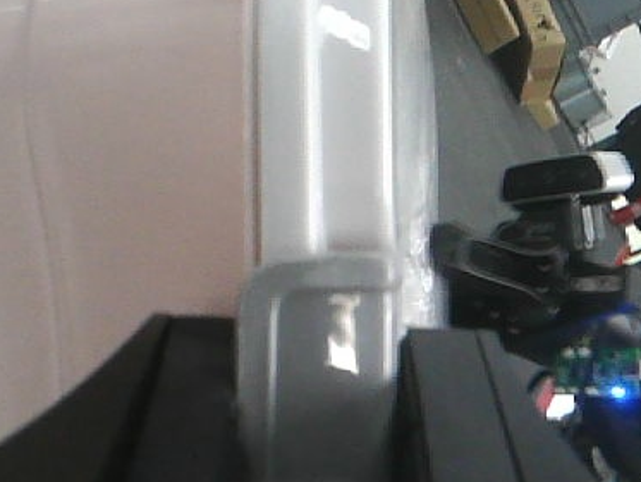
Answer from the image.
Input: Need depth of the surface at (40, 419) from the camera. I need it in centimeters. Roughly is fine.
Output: 9cm from the camera.
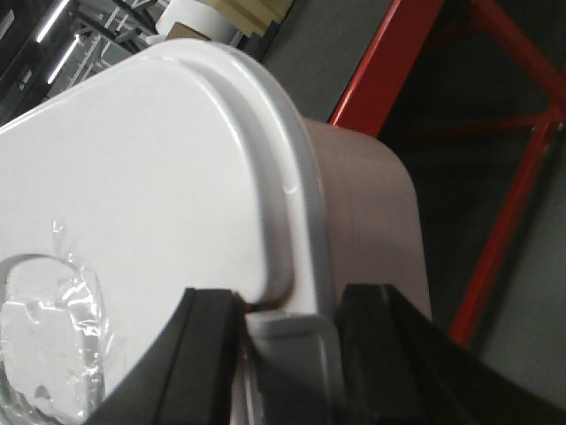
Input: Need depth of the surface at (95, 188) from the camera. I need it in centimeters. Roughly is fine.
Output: 15cm from the camera.
